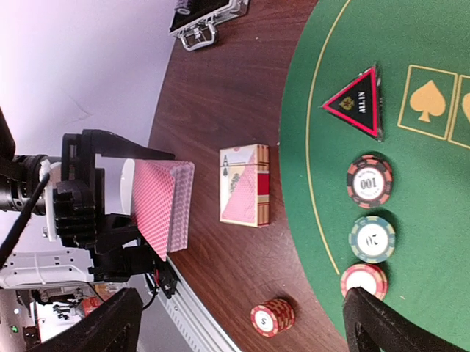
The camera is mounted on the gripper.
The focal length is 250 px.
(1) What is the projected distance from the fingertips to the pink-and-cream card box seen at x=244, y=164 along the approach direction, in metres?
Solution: 0.200 metres
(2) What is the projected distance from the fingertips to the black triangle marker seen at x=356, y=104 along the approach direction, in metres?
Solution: 0.137 metres
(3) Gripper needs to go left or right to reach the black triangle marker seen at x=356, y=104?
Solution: right
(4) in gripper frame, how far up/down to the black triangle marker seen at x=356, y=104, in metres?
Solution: up 0.064 metres
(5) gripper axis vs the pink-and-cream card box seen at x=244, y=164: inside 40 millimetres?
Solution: yes
